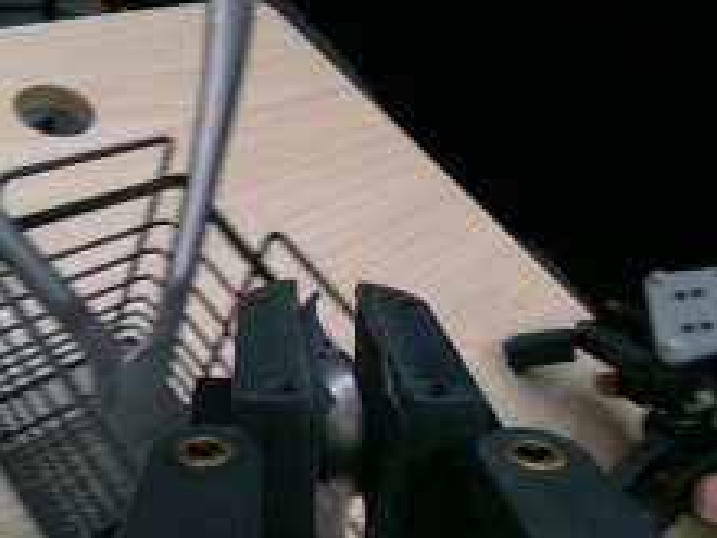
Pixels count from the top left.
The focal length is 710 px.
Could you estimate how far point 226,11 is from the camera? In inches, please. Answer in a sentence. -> The estimated depth of point 226,11 from the camera is 9.0in.
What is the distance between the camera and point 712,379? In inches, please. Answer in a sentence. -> In camera coordinates, point 712,379 has a depth of 12.8in.
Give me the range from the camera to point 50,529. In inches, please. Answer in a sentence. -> Along the camera's viewing axis, point 50,529 is 10.6in out.
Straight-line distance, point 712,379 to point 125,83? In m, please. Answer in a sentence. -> The distance from point 712,379 to point 125,83 is 0.387m.
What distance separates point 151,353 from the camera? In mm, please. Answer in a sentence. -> Seen from the camera, point 151,353 lies at a depth of 231mm.
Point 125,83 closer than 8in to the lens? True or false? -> False
